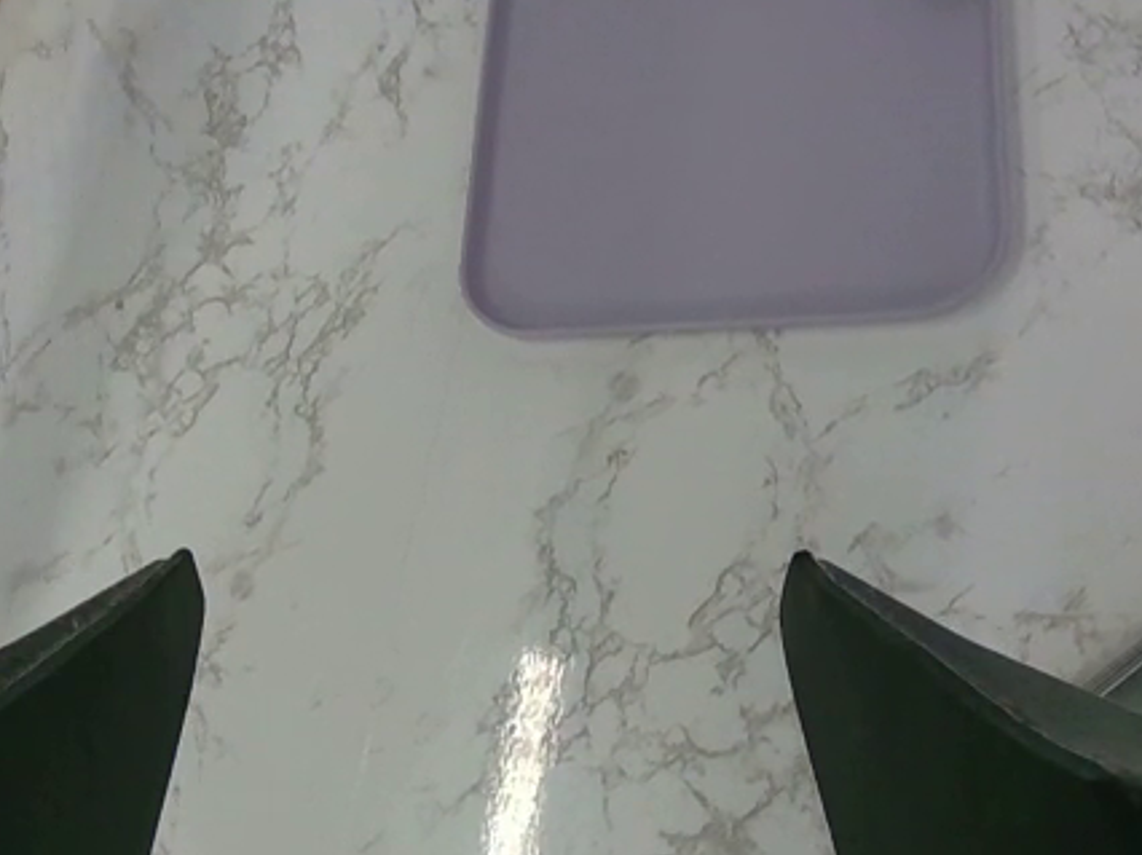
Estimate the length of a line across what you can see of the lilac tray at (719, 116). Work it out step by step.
Actual size ≈ 23.0 cm
Opposite edges: (483, 65), (1009, 65)
Apparent size = 1009 - 483 = 526 px
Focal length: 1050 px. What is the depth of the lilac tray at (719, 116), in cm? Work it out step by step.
Depth = focal length · actual size / apparent size = 1050 · 23.0 / 526 = 45.9 cm
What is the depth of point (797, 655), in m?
0.14
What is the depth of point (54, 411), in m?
0.55
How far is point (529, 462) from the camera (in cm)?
44.2
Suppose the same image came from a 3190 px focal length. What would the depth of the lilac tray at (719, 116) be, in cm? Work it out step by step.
Depth = focal length · actual size / apparent size = 3190 · 23.0 / 526 = 139.5 cm
